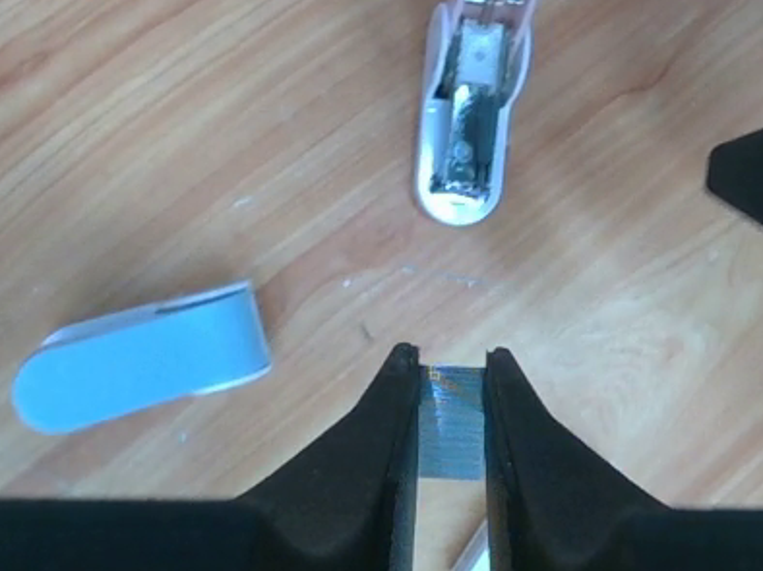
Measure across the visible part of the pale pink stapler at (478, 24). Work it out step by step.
Actual size ≈ 3.0 cm
Opposite edges: (433, 13), (531, 38)
Size in the image = √((531 − 433)² + (38 − 13)²) = 101 px
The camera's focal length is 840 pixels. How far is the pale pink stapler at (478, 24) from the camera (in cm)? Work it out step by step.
Distance from the camera = focal length × actual size ÷ size in the image = 840 × 3.0 ÷ 101 = 25.0 cm
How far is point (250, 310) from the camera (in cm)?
23.5
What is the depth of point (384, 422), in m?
0.105
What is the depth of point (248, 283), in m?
0.241
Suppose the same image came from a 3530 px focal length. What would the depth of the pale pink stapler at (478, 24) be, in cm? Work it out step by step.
Distance from the camera = focal length × actual size ÷ size in the image = 3530 × 3.0 ÷ 101 = 104.9 cm
